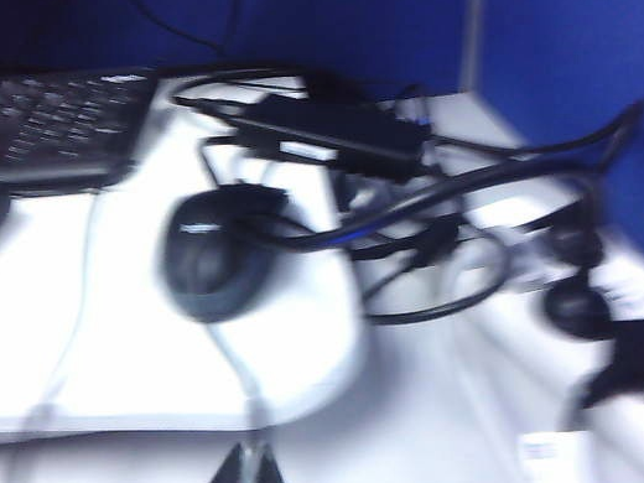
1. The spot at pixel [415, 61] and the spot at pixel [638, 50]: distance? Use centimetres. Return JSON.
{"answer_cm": 29.6}
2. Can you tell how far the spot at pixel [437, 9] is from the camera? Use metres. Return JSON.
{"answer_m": 0.582}
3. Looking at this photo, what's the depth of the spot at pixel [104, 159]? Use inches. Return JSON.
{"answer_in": 14.9}
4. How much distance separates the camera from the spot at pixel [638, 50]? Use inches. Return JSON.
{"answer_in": 13.4}
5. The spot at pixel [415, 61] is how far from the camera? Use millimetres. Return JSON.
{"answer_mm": 611}
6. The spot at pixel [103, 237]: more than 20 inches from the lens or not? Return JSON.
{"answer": false}
